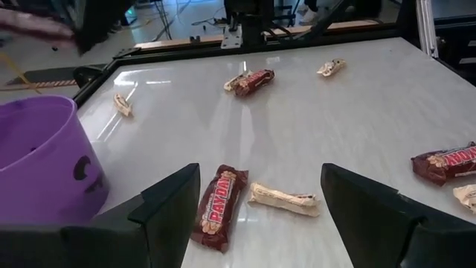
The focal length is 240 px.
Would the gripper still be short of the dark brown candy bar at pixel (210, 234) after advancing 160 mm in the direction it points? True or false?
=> False
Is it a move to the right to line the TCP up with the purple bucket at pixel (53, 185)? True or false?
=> False
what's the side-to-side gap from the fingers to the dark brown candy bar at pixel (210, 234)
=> Something like 38 mm left.
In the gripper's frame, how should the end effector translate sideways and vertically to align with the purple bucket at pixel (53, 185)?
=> The gripper should go 186 mm left and 65 mm down.
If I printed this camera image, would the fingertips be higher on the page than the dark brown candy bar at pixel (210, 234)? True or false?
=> True.
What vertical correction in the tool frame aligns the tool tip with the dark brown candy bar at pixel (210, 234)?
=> Roughly 111 mm down.
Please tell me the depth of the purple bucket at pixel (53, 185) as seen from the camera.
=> Its depth is about 225 mm.
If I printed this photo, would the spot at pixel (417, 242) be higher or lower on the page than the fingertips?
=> In the photo, the spot at pixel (417, 242) appears lower than the fingertips.
